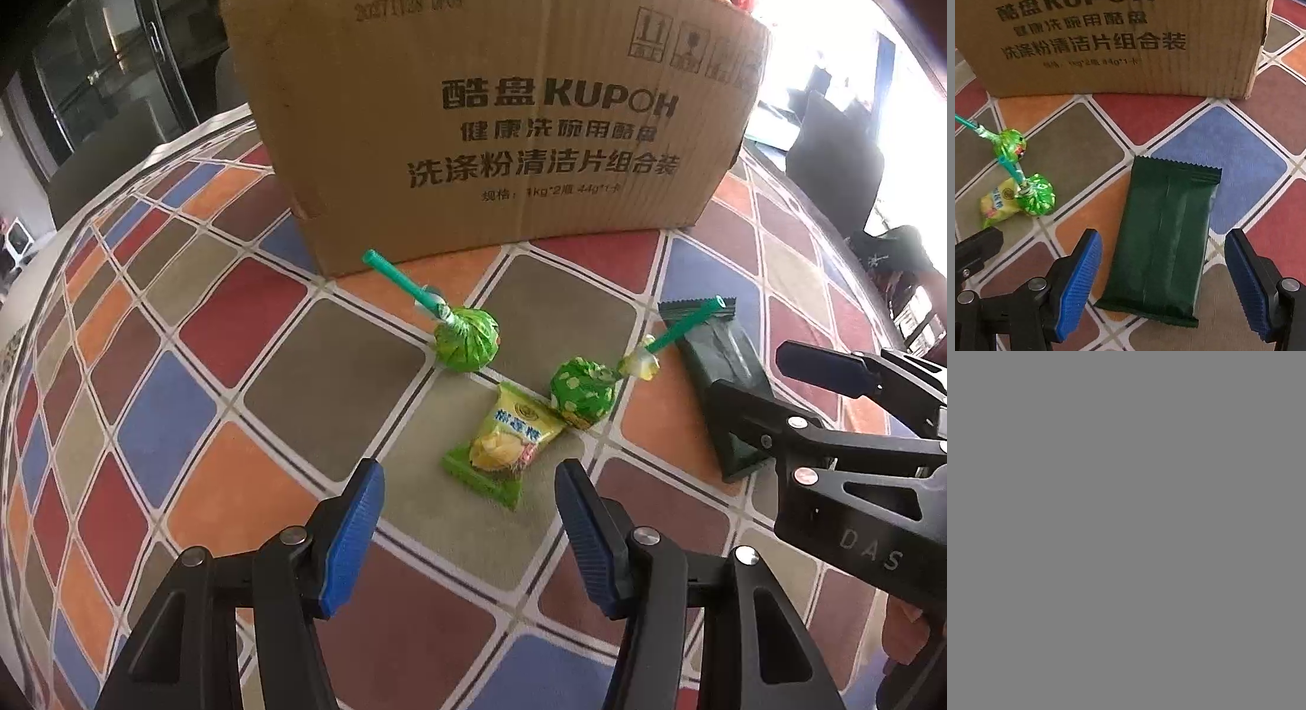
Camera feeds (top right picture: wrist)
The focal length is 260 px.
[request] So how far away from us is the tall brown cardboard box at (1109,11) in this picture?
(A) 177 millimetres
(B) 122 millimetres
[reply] (B)
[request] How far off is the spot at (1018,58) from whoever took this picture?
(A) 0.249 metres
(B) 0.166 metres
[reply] (B)
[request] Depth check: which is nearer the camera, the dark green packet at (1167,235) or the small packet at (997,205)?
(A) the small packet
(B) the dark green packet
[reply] (B)
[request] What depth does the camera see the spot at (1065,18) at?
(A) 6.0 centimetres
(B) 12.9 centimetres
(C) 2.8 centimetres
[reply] (B)
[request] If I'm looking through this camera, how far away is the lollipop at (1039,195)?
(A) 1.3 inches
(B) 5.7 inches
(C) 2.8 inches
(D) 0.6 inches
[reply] (B)
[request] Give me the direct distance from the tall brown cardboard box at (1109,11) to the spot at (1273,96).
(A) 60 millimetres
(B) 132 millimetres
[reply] (B)
